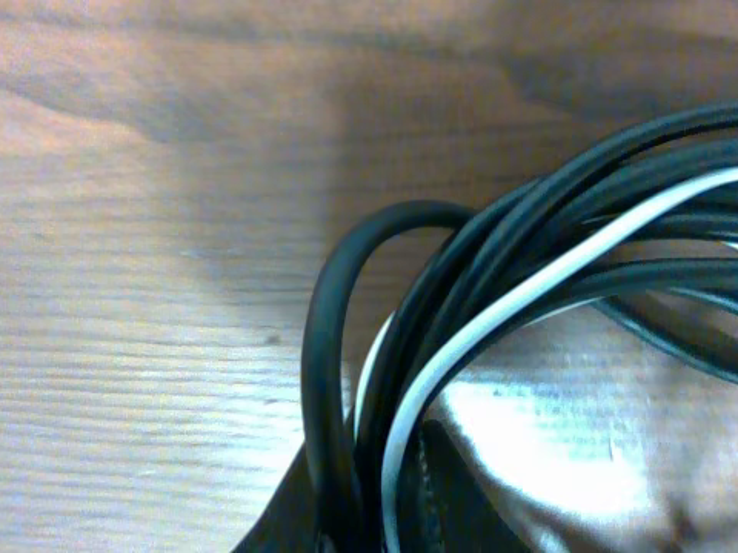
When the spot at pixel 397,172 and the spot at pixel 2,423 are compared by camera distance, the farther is the spot at pixel 2,423.
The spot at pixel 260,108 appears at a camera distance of ten centimetres.
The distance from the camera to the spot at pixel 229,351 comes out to twelve centimetres.
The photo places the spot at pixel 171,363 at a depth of twelve centimetres.
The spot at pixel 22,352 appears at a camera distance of thirteen centimetres.
